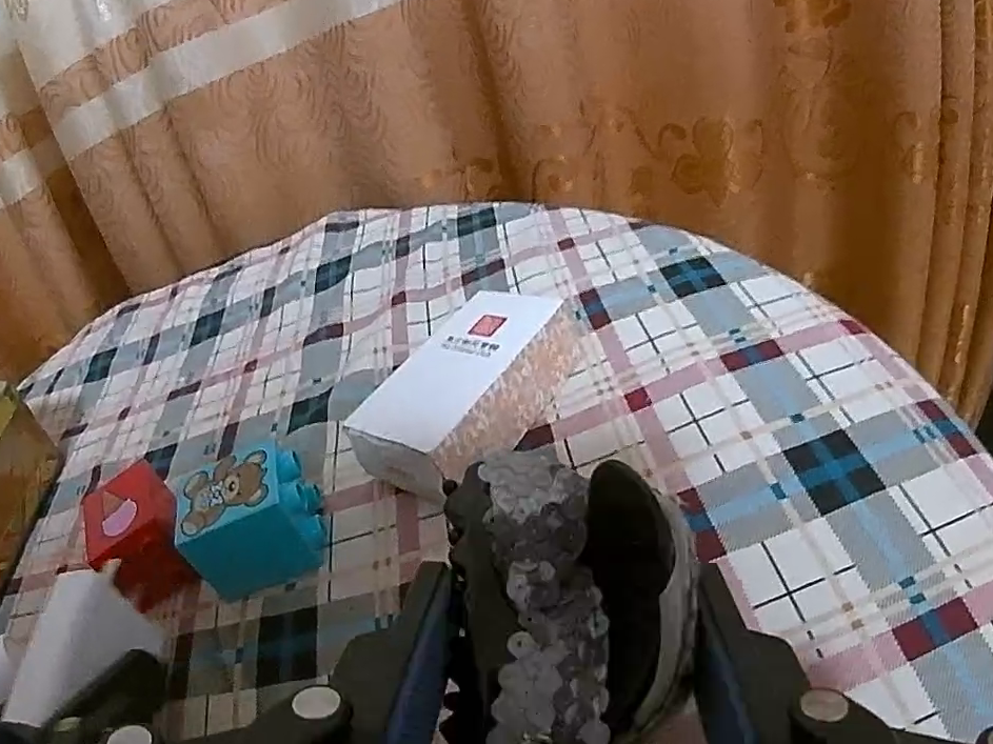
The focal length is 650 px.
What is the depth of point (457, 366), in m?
0.206
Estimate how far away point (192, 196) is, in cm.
38.9
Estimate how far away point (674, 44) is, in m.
0.449
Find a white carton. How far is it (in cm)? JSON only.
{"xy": [490, 374], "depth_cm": 20.0}
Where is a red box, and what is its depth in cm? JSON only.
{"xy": [126, 511], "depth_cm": 17.9}
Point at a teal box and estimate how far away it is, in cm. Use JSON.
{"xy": [250, 516], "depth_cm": 16.9}
